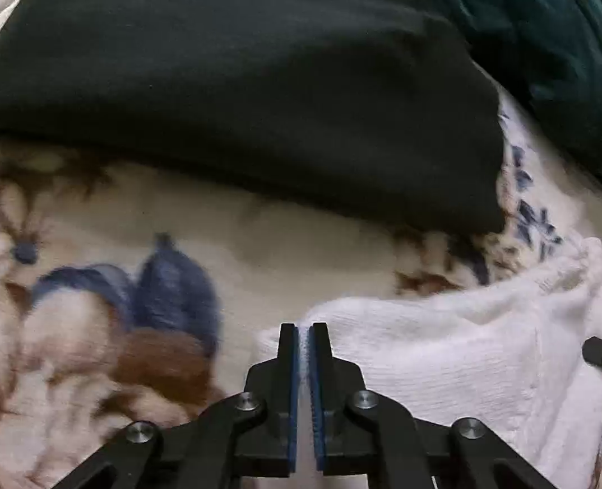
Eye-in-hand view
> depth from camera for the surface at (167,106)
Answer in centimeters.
11.6 cm
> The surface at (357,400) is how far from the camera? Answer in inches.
3.1 in
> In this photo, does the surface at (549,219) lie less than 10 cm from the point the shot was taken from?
no
